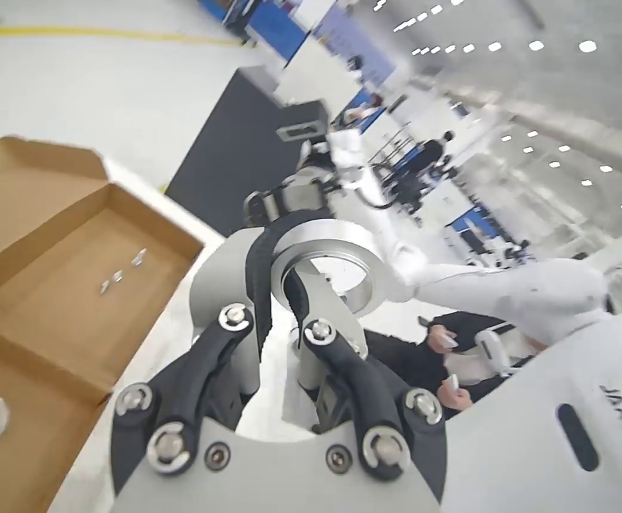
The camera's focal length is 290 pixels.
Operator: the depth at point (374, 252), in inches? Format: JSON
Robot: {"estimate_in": 4.8}
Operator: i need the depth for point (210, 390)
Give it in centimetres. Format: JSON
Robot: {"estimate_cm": 7.2}
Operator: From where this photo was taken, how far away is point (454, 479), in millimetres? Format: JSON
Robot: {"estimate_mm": 388}
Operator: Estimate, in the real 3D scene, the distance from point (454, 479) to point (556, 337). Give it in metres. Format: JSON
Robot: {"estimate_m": 0.267}
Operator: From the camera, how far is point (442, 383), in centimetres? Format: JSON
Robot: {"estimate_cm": 110.6}
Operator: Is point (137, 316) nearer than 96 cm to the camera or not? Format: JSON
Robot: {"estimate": true}
